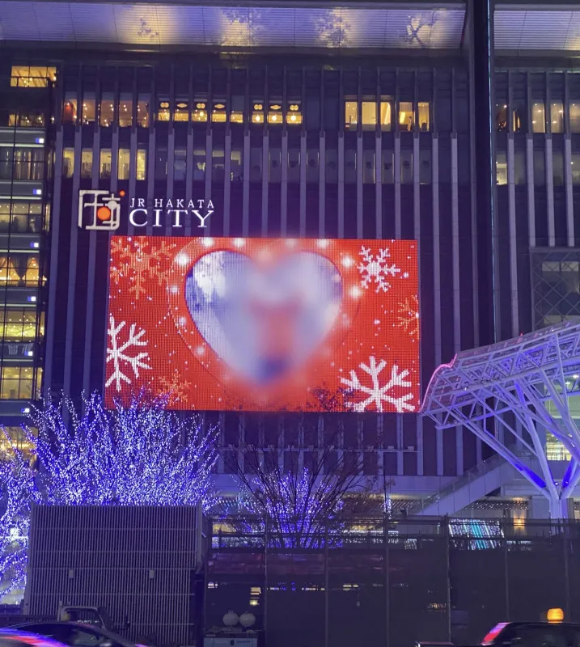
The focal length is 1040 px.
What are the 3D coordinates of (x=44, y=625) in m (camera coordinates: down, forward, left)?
(6.40, 22.11, 5.19)

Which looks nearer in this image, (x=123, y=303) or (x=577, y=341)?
(x=577, y=341)

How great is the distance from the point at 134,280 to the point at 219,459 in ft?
42.6

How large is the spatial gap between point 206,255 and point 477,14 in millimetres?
24866

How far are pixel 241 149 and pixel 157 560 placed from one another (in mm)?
47833

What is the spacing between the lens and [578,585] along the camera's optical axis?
2505 centimetres

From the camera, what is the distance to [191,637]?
25938 millimetres

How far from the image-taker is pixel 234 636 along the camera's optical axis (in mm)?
24391

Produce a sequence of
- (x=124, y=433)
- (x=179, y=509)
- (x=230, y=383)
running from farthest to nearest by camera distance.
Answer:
(x=230, y=383) → (x=124, y=433) → (x=179, y=509)

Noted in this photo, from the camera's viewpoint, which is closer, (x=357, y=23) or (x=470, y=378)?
(x=470, y=378)

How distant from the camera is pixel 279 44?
73875 mm

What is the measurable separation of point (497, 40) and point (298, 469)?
3379 centimetres

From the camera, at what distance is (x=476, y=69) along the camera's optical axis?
234ft

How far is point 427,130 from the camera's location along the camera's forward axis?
71.3 m

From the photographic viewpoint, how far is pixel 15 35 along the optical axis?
241 feet

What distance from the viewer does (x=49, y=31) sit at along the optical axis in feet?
240

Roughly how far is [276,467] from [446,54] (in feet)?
125

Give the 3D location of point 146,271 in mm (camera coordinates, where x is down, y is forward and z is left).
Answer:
(-3429, 68625, 9462)

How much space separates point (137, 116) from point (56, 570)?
49.4 metres

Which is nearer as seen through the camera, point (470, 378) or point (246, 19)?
point (470, 378)

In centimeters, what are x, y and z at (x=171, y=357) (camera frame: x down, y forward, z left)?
(222, 6744, 763)

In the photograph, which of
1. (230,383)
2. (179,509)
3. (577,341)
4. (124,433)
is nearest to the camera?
(179,509)

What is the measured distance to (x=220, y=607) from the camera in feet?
82.3
